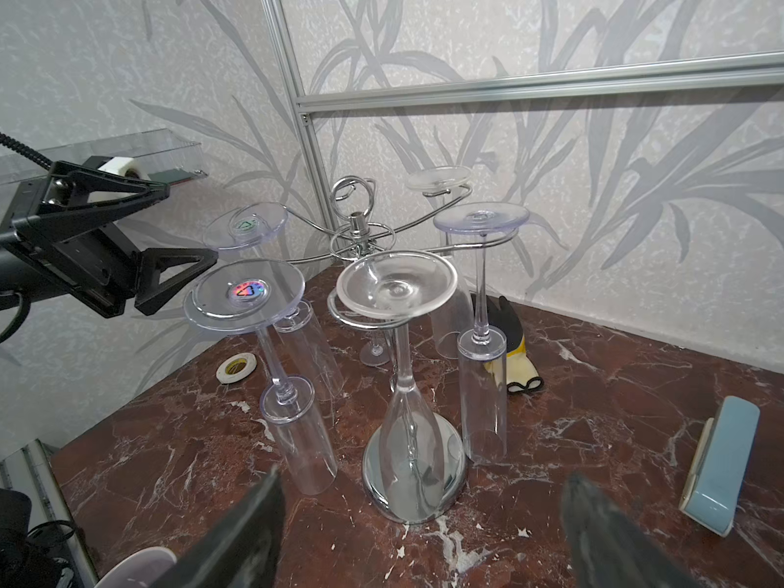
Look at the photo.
Query: Which way is the stem at (285,390) from the gripper, left or right?
Result: left
Query: How far ahead of the fingertips is the stem at (285,390), measured along the gripper's pointing direction?
Result: 0.156 meters
